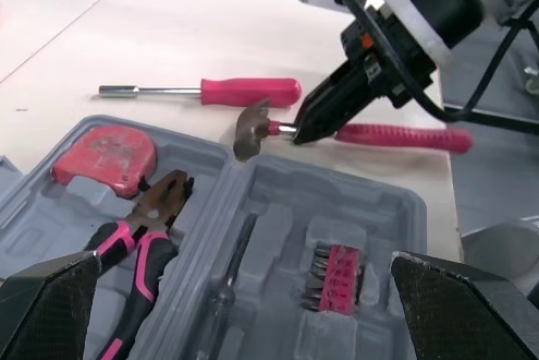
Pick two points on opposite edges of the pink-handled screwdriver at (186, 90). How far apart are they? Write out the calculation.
True span ~ 17.5 cm
Edges: (99, 88), (300, 93)
Apparent span = sqrt((300 - 99)**2 + (93 - 88)**2) = 201 px
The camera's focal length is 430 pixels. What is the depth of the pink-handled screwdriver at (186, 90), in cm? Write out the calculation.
Depth = focal length * true span / apparent span = 430 * 17.5 / 201 = 37.4 cm
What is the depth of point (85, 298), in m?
0.091
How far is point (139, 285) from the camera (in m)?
0.225
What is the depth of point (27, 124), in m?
0.349
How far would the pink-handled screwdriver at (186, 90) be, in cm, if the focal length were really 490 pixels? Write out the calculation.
Depth = focal length * true span / apparent span = 490 * 17.5 / 201 = 42.7 cm
